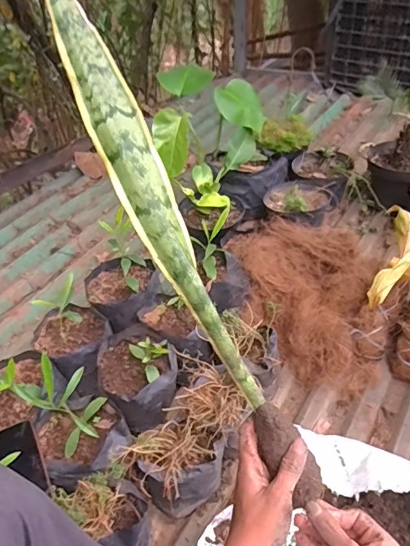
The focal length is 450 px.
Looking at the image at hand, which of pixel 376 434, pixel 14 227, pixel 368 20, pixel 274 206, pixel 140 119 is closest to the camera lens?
pixel 140 119

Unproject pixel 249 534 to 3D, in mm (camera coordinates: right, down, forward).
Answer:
(40, 237, 392)

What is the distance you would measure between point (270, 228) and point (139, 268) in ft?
1.000

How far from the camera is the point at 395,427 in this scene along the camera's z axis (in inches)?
31.77

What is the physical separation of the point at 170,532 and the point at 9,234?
1.005 metres

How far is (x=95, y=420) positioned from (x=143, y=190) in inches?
18.76

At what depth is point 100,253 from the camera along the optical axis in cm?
130.2

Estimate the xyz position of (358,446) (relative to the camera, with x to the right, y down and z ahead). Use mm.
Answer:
(264, 298, 755)

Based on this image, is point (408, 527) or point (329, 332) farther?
point (329, 332)

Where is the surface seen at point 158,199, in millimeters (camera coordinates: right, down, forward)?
(-43, -68, 427)

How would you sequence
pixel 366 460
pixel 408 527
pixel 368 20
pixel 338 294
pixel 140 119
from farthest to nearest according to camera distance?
pixel 368 20, pixel 338 294, pixel 366 460, pixel 408 527, pixel 140 119

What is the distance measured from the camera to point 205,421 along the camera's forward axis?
2.385 feet

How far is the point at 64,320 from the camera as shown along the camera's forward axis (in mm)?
892

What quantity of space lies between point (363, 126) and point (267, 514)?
162.3 cm

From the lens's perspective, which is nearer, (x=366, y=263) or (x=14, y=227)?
(x=366, y=263)

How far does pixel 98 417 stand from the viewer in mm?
750

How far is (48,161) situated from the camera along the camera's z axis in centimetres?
164.2

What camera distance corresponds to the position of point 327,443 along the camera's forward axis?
761 millimetres

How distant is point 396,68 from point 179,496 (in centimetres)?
171.2

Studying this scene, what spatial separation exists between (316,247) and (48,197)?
953 millimetres

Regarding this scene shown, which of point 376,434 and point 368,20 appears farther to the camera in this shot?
point 368,20

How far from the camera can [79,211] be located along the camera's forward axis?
1.477 m

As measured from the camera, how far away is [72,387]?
0.671m
